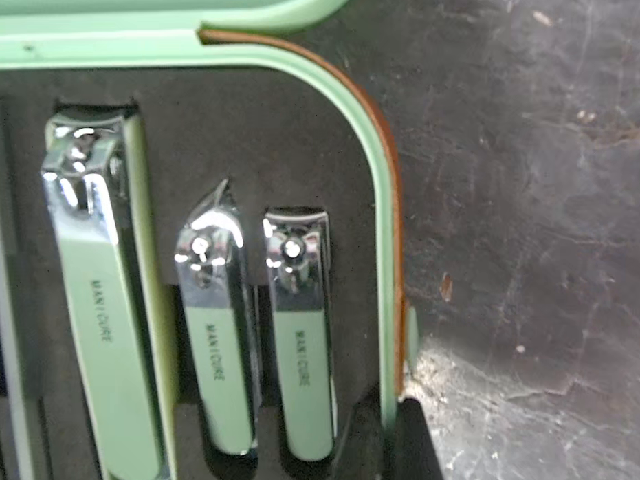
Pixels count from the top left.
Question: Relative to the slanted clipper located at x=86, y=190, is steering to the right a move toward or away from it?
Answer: away from

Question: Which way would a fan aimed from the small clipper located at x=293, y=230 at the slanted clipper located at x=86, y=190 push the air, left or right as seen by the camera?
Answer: left

